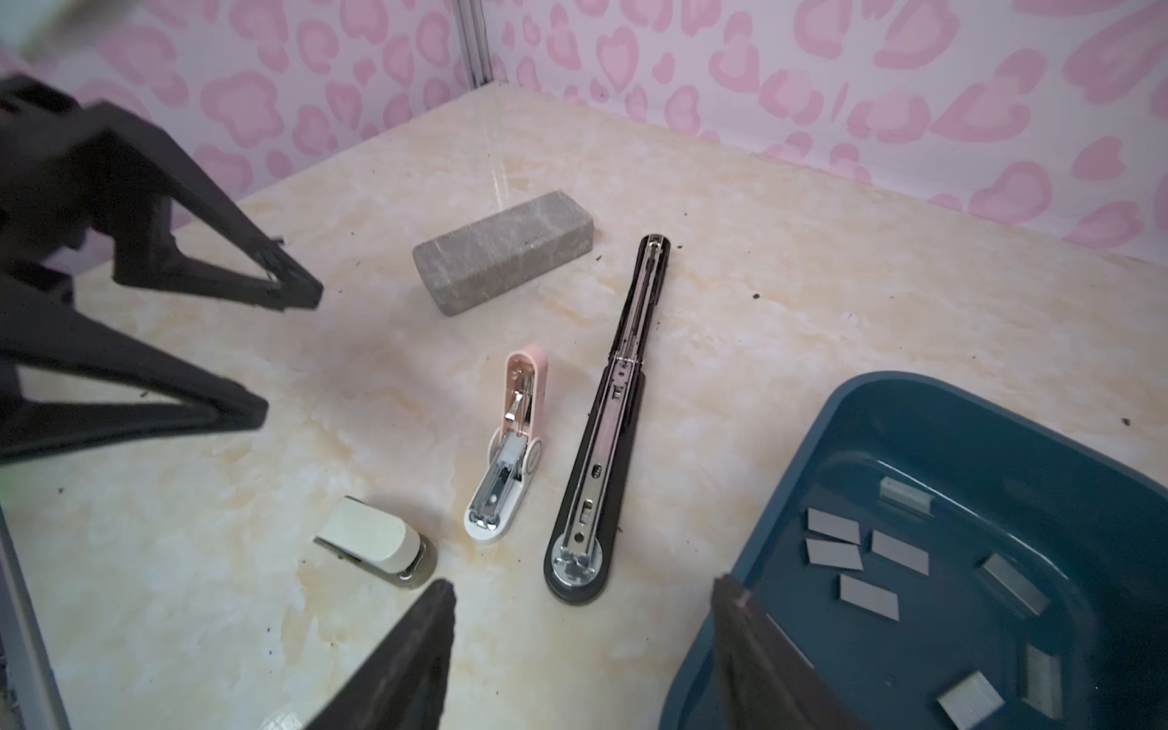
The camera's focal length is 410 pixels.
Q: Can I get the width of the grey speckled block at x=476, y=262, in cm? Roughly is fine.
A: 7 cm
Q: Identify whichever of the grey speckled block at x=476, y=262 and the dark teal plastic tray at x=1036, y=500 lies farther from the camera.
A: the grey speckled block
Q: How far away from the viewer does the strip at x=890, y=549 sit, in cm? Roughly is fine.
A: 22 cm
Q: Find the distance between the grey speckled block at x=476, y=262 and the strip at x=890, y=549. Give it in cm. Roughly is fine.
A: 34 cm
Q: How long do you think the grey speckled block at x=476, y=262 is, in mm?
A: 160 mm
